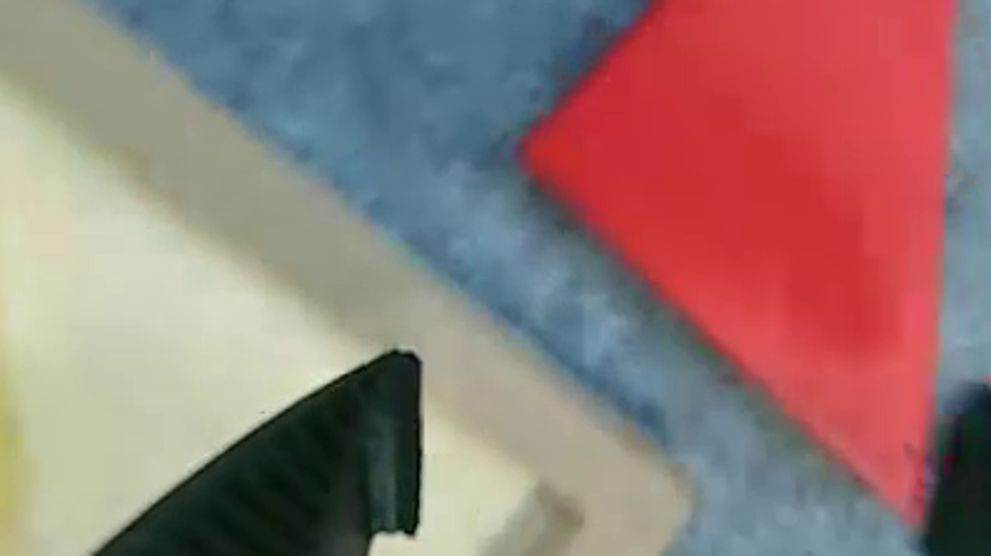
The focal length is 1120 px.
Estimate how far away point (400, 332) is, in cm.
13.1
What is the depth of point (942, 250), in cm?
13.7
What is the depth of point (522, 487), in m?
0.14
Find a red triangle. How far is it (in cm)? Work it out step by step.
Position in the image: (802, 150)
Edges: (576, 87), (950, 111)
Span in pixels = √((950 - 576)² + (111 - 87)²) = 375 px
Actual span ≈ 4.4 cm
Distance from the camera = focal length × actual span / span in pixels = 1120 × 4.4 / 375 = 13.1 cm
